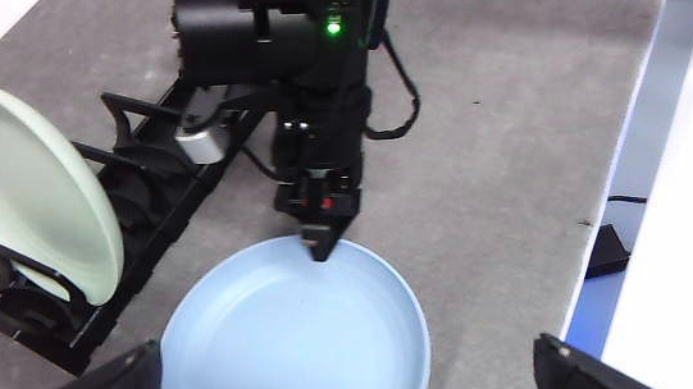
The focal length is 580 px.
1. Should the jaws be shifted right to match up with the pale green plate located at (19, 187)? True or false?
False.
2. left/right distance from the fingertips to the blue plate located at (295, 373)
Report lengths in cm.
My estimate is 4 cm left.
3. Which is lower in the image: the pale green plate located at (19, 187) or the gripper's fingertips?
In the image, the gripper's fingertips appear lower than the pale green plate located at (19, 187).
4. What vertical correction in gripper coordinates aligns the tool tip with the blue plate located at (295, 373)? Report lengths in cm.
You'd move 17 cm down.
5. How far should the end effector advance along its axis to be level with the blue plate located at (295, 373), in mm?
Approximately 257 mm.
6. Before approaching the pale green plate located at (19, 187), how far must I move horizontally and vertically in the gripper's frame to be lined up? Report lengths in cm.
It's 27 cm left and 5 cm down.
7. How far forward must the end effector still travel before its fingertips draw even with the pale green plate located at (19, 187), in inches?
14 in in the pointing direction.
